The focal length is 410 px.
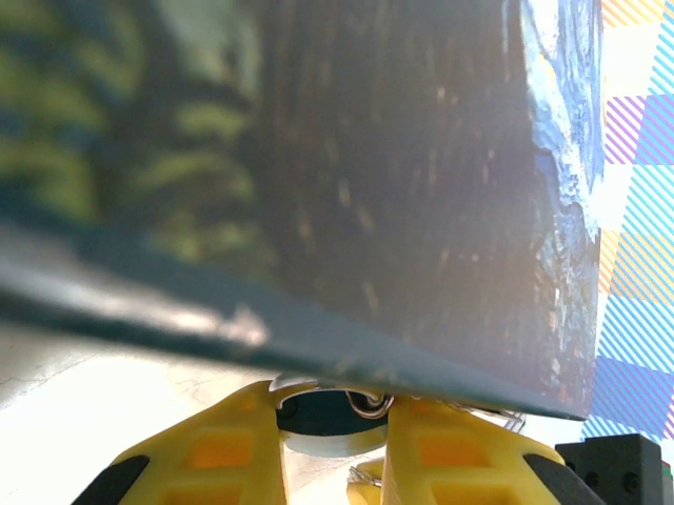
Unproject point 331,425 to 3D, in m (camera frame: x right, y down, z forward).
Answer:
(0.000, 0.033, 0.079)

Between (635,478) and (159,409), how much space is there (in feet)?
0.507

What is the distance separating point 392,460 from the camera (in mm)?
62

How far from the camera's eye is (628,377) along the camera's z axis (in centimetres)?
55.3

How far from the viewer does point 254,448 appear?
6.7 centimetres

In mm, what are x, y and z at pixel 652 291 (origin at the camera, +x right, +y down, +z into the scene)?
(419, 50, 532)

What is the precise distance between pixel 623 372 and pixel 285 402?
0.641m

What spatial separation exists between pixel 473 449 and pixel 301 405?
3.2cm

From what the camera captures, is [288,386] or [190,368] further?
[190,368]

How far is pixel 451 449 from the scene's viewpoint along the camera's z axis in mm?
70

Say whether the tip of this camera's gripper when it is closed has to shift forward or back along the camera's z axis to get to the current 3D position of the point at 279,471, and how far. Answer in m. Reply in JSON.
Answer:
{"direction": "back", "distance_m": 0.034}

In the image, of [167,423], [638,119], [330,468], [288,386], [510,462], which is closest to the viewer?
[510,462]

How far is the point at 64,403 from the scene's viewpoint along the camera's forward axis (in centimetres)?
9.8

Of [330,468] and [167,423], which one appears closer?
[167,423]

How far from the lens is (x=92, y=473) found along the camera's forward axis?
0.107m

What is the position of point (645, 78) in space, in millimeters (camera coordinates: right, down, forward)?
(402, -225, 523)

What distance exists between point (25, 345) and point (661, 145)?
666mm

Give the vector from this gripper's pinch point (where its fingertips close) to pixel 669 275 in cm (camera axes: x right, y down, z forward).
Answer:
(43.0, -0.8, 42.8)

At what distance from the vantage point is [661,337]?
529mm

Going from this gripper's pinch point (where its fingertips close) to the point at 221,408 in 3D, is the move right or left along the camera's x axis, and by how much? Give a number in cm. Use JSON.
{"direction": "left", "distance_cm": 2.1}

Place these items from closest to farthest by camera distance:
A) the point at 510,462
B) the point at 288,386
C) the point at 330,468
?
the point at 510,462 < the point at 288,386 < the point at 330,468

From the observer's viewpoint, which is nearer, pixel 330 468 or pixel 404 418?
pixel 404 418

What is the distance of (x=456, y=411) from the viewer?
0.253 ft

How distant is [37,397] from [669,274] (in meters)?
0.656

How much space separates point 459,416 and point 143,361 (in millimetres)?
84

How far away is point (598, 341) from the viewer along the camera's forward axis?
571mm

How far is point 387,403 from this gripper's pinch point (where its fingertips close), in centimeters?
1.8
